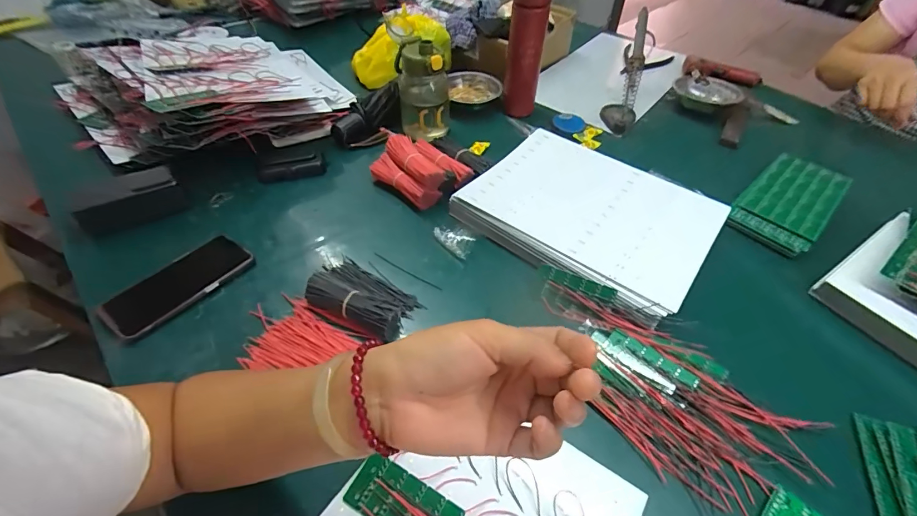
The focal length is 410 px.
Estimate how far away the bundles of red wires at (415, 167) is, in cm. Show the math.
Edge pixels: (388, 134), (466, 181)
Actual size ≈ 14.6 cm
Apparent size = √((466 − 388)² + (181 − 134)²) = 91 px
Distance = focal length × actual size / apparent size = 410 × 14.6 / 91 = 65.8 cm
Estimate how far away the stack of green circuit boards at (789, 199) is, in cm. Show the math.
Edge pixels: (811, 162), (764, 245)
Actual size ≈ 14.7 cm
Apparent size = √((811 − 764)² + (245 − 162)²) = 95 px
Distance = focal length × actual size / apparent size = 410 × 14.7 / 95 = 63.4 cm
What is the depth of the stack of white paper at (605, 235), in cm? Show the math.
Edge pixels: (464, 185), (689, 291)
Actual size ≈ 36.7 cm
Apparent size = √((689 − 464)² + (291 − 185)²) = 249 px
Distance = focal length × actual size / apparent size = 410 × 36.7 / 249 = 60.4 cm
